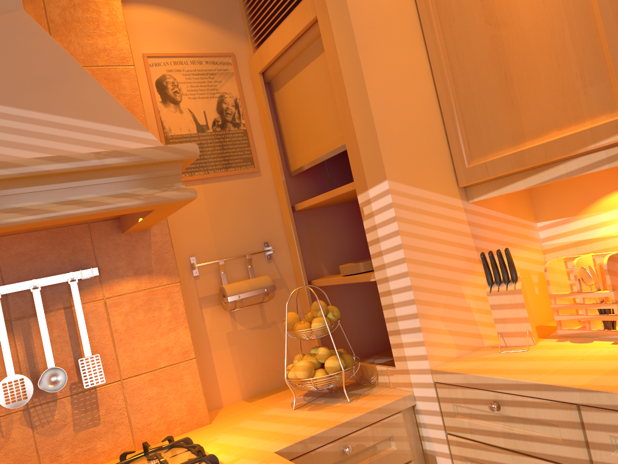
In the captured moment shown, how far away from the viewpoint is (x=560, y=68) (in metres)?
1.34

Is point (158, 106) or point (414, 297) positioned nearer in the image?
point (414, 297)

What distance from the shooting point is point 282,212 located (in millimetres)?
2156

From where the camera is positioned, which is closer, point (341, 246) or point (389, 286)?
point (389, 286)

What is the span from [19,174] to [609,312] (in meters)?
1.50

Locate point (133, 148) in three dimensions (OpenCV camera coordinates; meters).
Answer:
(-0.40, -0.19, 1.22)

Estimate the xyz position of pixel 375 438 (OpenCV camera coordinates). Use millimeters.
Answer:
(191, 593, 1535)

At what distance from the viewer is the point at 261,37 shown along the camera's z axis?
83.2 inches

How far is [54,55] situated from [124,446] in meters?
1.14

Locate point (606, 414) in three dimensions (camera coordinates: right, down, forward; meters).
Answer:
(0.61, 0.37, 1.09)

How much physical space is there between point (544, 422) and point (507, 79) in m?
0.89

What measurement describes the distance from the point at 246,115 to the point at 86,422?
1237 mm

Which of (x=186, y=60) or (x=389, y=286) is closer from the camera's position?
(x=389, y=286)

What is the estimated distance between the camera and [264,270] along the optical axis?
2094 millimetres

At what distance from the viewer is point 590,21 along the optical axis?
1.26 meters

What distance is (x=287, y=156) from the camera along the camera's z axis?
2174mm

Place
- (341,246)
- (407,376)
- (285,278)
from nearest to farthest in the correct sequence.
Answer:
(407,376), (285,278), (341,246)

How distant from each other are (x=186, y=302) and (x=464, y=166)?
1066mm

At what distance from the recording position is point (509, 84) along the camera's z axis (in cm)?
148

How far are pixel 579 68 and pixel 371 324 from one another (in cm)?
134

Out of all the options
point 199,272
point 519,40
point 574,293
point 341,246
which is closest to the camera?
point 519,40

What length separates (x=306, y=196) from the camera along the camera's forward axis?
2233 millimetres

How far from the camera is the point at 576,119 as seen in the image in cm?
133
